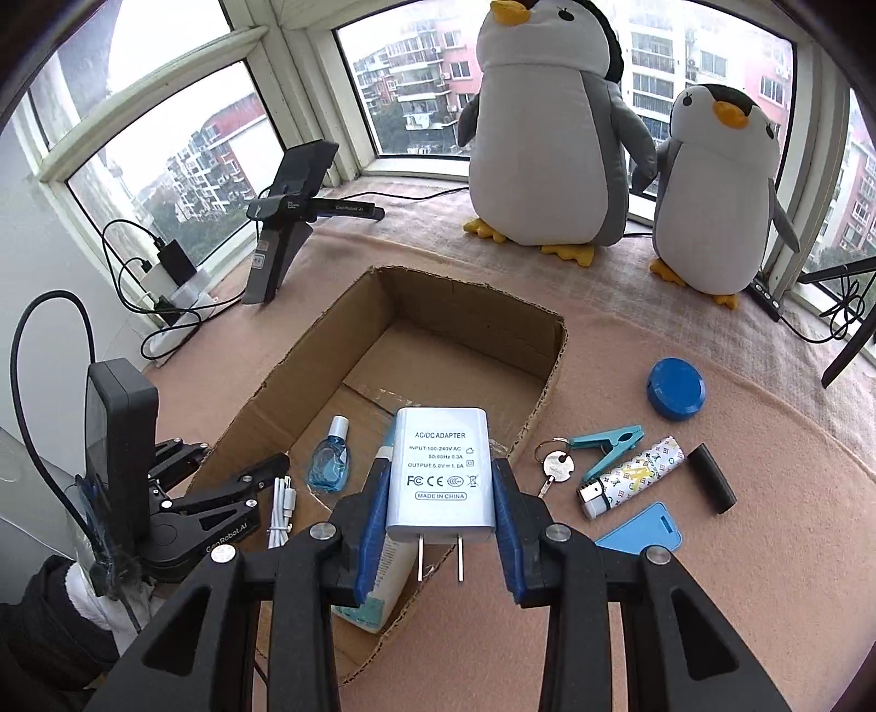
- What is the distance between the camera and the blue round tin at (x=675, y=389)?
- ~20.6 centimeters
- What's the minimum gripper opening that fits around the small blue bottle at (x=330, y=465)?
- ~2.8 centimeters
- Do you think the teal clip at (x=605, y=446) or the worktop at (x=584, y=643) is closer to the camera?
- the worktop
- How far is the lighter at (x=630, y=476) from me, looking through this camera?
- ~18.4 centimeters
